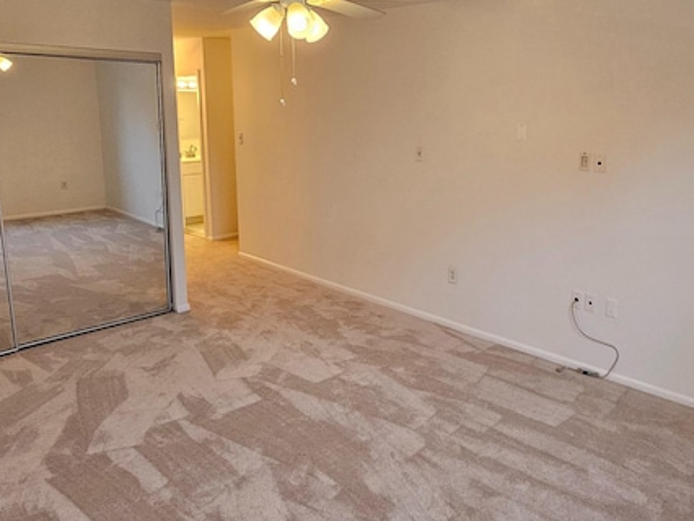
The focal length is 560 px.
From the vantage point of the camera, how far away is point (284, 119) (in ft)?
16.6

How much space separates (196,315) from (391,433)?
7.12 feet

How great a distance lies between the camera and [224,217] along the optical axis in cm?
675

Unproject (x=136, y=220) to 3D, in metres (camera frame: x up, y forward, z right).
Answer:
(0.31, 4.27, -1.54)

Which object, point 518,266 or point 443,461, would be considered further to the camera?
point 518,266

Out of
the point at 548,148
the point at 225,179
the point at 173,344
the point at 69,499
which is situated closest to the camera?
the point at 69,499

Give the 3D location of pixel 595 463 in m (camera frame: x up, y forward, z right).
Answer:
(-0.91, 2.54, 1.12)

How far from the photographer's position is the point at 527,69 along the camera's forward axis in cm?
323

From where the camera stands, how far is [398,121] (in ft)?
13.4

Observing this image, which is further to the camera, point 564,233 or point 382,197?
point 382,197

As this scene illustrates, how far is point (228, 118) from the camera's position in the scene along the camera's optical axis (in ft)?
21.2

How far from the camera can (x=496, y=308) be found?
12.4 feet

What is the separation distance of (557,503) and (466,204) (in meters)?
2.02

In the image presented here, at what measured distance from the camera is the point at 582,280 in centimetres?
328

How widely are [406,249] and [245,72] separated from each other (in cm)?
248

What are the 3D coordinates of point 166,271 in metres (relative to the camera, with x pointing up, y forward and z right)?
(-0.07, 4.44, -1.35)

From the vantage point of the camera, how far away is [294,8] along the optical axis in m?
2.14

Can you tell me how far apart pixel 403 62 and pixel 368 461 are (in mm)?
2687

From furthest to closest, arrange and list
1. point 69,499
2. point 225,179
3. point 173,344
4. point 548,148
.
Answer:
point 225,179 > point 173,344 > point 548,148 > point 69,499

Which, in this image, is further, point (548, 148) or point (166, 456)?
point (548, 148)

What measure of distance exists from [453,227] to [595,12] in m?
1.64

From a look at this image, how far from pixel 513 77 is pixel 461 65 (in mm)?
407

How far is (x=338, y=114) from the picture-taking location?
4.54 m
